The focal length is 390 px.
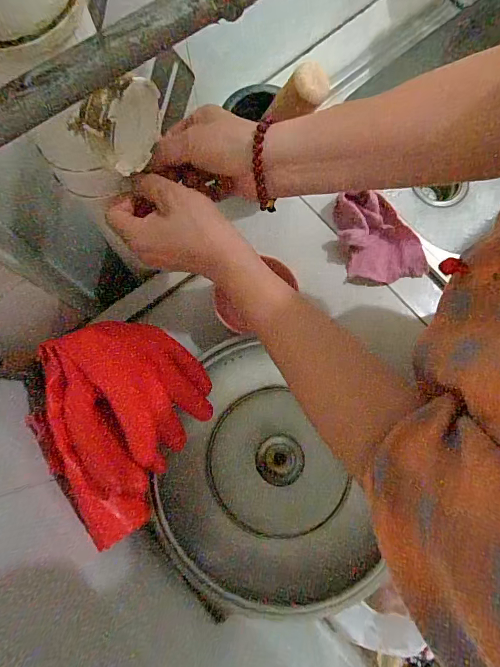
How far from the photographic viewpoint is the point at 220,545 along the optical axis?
413 millimetres

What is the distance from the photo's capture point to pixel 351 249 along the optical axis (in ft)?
1.763

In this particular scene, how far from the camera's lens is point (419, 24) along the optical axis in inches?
24.93

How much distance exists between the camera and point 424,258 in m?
0.522

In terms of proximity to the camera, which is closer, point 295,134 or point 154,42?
point 154,42

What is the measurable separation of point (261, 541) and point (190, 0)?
1.509ft

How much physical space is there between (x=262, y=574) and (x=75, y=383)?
0.897ft

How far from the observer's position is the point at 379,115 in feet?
0.952

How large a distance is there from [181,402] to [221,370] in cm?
5.8

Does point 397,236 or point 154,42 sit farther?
point 397,236

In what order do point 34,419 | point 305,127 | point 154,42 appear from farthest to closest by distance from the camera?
1. point 34,419
2. point 305,127
3. point 154,42

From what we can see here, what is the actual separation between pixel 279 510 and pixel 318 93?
0.449 m

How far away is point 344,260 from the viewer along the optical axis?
53.8 cm

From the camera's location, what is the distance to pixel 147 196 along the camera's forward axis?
1.103 feet

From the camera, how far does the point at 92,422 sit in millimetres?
402

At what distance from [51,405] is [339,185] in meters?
0.341

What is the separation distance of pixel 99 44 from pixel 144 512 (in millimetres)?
381

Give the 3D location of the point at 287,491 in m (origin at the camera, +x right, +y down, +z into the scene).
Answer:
(0.043, 0.182, 0.453)

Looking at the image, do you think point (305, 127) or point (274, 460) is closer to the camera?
point (305, 127)

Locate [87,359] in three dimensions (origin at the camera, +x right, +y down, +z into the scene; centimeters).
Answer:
(-17.2, 2.8, 41.7)

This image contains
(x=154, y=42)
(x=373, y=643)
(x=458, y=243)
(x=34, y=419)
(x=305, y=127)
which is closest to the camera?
(x=154, y=42)

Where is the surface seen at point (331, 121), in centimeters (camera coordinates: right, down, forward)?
(6.1, -16.1, 29.7)

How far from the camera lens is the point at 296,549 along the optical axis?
42.0 centimetres
